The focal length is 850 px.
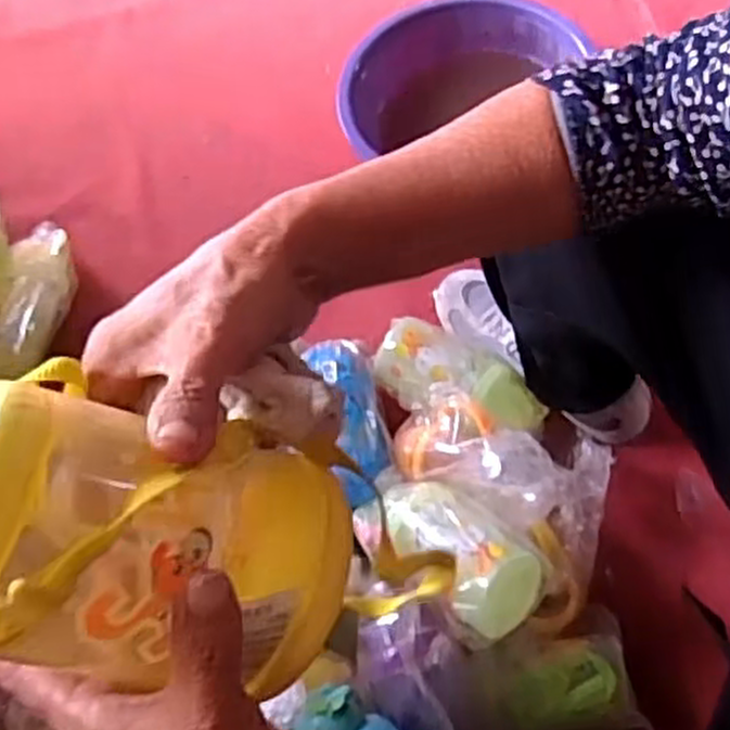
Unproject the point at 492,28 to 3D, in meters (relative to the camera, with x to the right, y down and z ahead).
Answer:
(0.154, -0.409, 0.987)

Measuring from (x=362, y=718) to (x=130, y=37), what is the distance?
3.012ft

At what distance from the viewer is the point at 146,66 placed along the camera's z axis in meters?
1.137

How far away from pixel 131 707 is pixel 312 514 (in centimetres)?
8.3

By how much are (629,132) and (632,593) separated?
0.524 metres

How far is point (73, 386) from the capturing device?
0.347 metres

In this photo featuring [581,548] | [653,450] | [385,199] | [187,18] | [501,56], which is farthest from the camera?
[187,18]

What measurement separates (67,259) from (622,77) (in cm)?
80.3

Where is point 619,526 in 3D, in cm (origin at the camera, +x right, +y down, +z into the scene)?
(24.3, 15.3, 79.8)

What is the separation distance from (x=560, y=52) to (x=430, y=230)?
0.650 metres

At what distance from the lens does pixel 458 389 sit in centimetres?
79.0

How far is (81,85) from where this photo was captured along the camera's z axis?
112.7cm

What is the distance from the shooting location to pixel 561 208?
14.86 inches

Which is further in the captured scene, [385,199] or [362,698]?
[362,698]

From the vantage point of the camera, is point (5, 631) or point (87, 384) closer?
point (5, 631)

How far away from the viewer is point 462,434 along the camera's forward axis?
744 millimetres

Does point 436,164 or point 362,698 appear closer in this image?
point 436,164

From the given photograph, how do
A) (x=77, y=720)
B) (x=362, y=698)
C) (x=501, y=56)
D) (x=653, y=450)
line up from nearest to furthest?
(x=77, y=720) → (x=362, y=698) → (x=653, y=450) → (x=501, y=56)

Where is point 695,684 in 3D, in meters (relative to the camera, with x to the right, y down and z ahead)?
(0.279, 0.268, 0.711)

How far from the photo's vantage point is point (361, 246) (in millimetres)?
369

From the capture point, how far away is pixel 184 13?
45.99 inches

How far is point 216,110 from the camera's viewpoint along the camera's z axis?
3.649 ft

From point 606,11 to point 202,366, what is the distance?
89.4cm
